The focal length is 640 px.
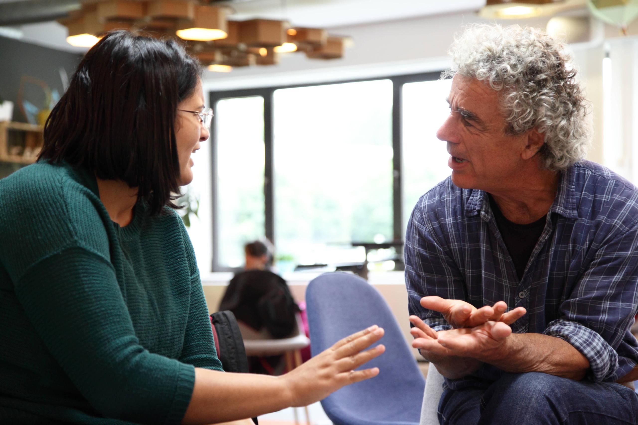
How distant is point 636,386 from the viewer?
1847 mm

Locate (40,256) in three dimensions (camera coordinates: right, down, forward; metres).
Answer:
(-0.45, 0.07, 1.02)

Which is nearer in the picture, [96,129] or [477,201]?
[96,129]

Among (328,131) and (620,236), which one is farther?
(328,131)

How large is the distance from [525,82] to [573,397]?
0.73m

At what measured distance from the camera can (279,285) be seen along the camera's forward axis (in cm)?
369

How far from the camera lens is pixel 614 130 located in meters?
5.21

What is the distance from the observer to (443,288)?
5.29ft

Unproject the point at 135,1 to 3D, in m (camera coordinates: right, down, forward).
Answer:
(-1.15, -1.33, 4.00)

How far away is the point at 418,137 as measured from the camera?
21.1 ft

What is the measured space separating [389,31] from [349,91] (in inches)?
34.4

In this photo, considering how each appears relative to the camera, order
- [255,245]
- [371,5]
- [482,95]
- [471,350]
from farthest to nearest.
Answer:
[371,5]
[255,245]
[482,95]
[471,350]

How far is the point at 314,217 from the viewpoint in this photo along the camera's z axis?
684 cm

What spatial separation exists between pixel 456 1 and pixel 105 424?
509 centimetres

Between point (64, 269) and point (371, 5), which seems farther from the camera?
point (371, 5)

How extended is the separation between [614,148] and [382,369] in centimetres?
388

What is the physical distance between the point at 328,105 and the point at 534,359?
5663 millimetres

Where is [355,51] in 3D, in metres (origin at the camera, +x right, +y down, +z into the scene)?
(0.36, -1.57, 6.22)

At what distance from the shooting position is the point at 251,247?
4695mm

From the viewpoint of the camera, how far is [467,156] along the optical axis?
1.58 meters

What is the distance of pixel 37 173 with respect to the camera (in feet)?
3.63

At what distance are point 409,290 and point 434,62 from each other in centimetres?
475

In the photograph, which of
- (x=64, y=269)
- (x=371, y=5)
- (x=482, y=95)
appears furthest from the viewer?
(x=371, y=5)
